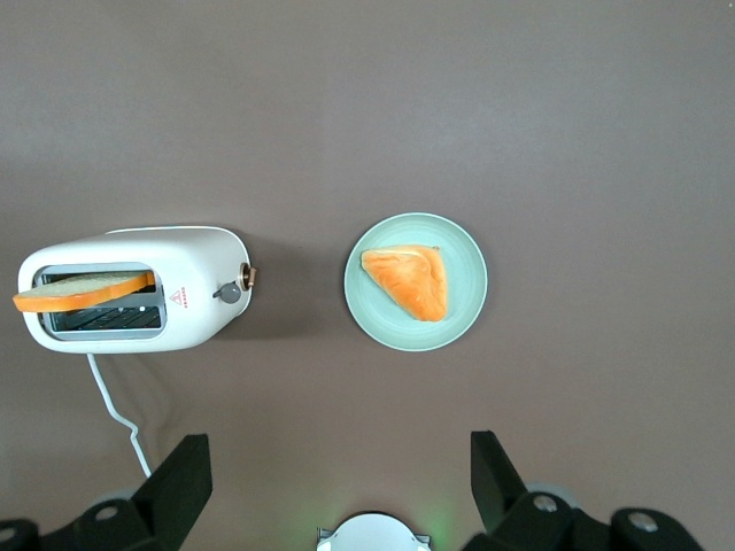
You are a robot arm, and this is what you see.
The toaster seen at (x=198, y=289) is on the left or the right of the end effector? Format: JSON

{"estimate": "left"}

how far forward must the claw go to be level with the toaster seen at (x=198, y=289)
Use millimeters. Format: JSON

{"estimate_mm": 332}

